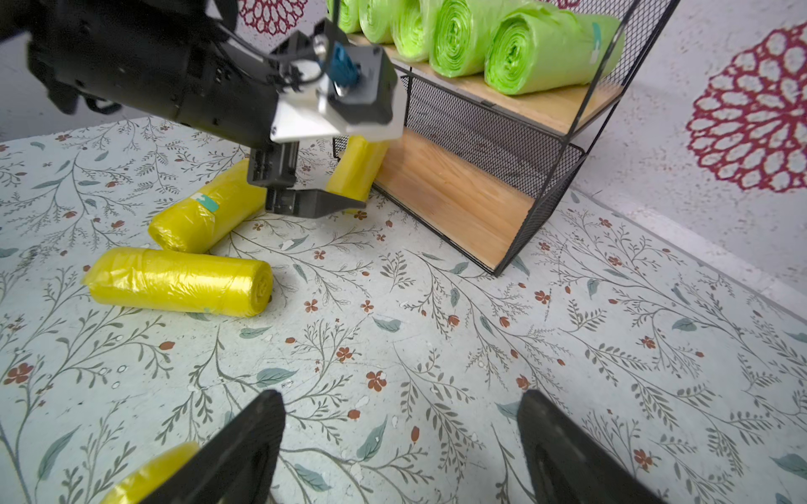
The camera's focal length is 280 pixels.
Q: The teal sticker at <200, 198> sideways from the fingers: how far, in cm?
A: It's 20.7 cm left.
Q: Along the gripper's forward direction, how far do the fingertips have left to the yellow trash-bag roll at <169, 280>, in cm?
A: About 13.3 cm along the axis.
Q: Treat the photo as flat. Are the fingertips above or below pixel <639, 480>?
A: The fingertips appear above pixel <639, 480> in the photo.
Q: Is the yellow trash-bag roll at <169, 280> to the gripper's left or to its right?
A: Left, judging by the image.
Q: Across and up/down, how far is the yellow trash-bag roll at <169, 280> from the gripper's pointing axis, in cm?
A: The gripper should go 19.3 cm left and 4.0 cm down.
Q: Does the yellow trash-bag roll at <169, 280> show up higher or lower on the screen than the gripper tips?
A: In the picture, the yellow trash-bag roll at <169, 280> appears higher than the gripper tips.
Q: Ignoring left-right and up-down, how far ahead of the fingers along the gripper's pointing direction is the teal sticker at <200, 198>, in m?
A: The teal sticker at <200, 198> is 0.214 m ahead.
